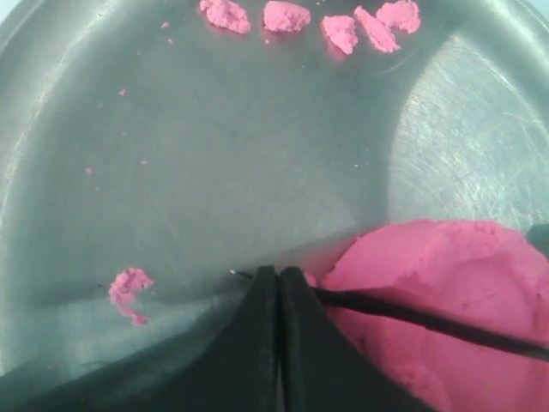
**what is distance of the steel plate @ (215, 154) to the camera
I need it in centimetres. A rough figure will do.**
~14 centimetres

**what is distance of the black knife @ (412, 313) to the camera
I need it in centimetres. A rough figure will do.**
~11 centimetres

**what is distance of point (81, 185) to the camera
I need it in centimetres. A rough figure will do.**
~12 centimetres

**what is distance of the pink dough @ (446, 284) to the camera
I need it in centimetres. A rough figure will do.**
~11 centimetres

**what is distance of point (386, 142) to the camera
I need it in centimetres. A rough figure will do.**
~16 centimetres

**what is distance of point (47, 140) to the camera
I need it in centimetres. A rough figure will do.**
~12 centimetres

